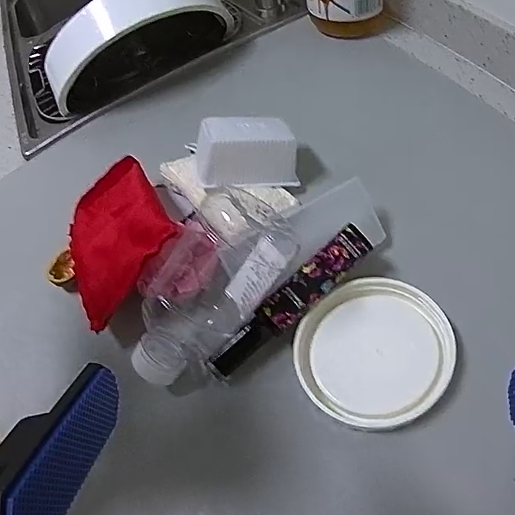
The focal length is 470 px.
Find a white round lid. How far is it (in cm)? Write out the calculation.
Location: (376, 348)
Endpoints: (316, 403), (436, 304)
Apparent size = sqrt((436 - 316)**2 + (403 - 304)**2) = 156 px
True size ~ 9.6 cm
Distance = focal length * true size / apparent size = 470 * 9.6 / 156 = 28.9 cm
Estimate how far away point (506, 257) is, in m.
0.317
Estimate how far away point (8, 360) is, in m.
0.304
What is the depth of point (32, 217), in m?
0.389
